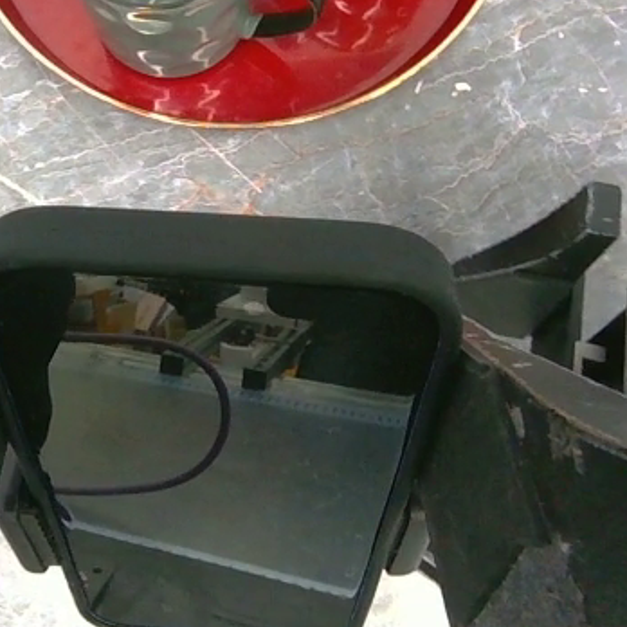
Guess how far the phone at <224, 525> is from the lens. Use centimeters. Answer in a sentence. The depth is 14.5 cm.
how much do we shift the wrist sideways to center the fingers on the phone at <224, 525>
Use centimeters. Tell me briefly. 0.3 cm right, more or less.
